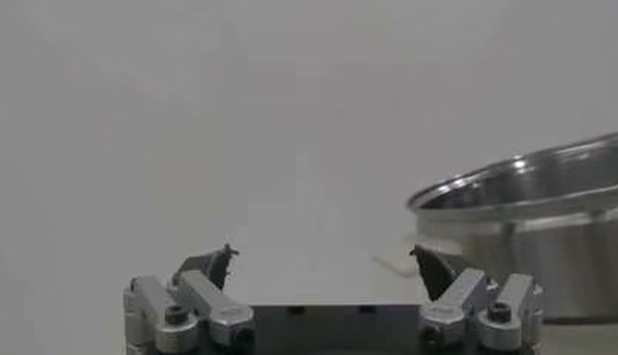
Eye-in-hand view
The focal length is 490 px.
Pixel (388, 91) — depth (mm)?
651 mm
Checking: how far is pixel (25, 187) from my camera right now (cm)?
60.2 cm
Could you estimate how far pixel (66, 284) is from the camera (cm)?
62.3 cm
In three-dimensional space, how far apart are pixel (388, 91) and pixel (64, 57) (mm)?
415 mm
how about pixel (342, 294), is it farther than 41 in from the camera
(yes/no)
no
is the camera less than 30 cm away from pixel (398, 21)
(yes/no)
no
